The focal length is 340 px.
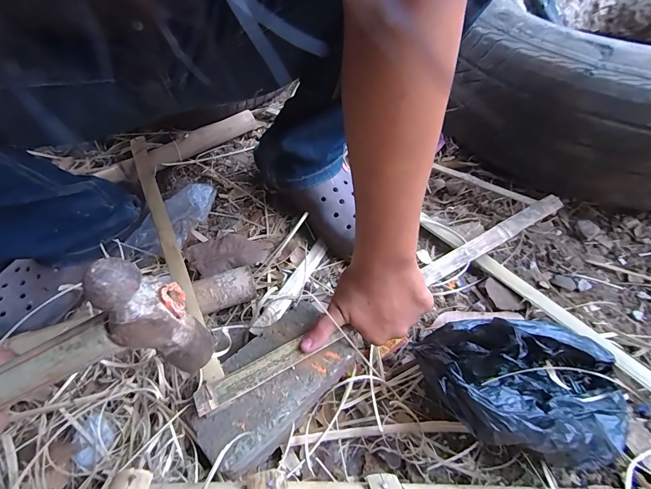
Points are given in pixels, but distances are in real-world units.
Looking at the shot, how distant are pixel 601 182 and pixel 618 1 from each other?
1.579ft

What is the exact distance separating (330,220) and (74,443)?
1.239 feet

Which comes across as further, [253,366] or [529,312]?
[529,312]

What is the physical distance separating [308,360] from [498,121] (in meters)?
0.476

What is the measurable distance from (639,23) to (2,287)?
1129mm

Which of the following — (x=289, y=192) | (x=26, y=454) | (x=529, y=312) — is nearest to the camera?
(x=26, y=454)

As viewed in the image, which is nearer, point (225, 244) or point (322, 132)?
point (322, 132)

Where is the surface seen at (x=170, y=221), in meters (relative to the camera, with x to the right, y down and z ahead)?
(-0.221, -0.033, 0.465)

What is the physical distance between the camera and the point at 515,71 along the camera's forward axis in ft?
1.591

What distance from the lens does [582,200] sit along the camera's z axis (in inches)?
21.60

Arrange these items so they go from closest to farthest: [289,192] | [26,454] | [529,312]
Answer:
1. [26,454]
2. [529,312]
3. [289,192]

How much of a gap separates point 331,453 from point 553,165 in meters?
0.484

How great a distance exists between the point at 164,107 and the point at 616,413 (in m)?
0.584

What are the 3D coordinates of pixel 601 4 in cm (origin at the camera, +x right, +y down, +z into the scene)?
(52.7, -46.5, 70.2)

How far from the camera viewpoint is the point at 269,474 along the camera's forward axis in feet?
0.880

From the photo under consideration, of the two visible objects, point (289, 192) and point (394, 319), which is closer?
point (394, 319)

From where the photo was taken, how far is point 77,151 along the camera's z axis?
601 millimetres

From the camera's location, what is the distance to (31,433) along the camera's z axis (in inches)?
13.11

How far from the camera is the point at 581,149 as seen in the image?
1.552ft

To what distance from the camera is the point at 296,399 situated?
33.2cm

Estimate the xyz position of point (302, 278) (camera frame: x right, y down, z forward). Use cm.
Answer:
(-3.5, 4.5, 46.4)

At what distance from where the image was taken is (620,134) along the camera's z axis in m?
0.436

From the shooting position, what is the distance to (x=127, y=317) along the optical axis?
0.174 meters
